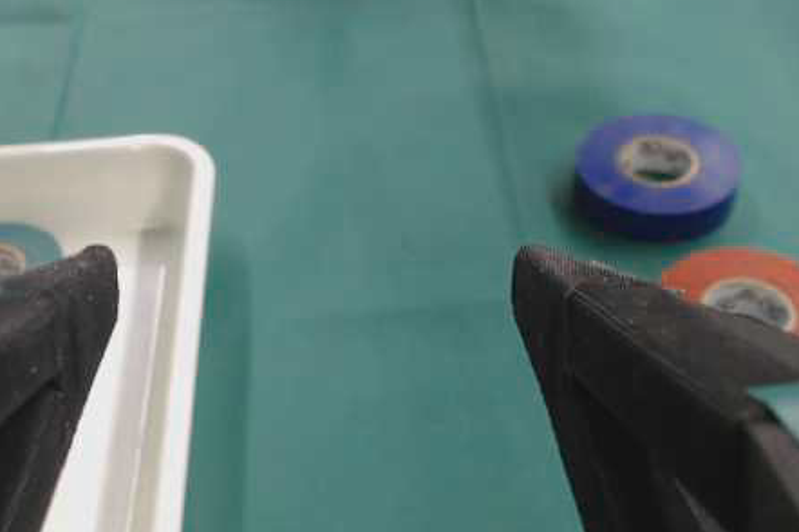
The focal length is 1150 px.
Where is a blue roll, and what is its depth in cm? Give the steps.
Location: (658, 176)
Edges: (575, 178), (738, 178)
Apparent size = 738 - 575 = 163 px
Actual size ≈ 7.5 cm
Depth = focal length × actual size / apparent size = 1150 × 7.5 / 163 = 52.9 cm
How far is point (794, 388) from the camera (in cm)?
10.3
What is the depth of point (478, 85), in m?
0.64
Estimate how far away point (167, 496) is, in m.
0.41
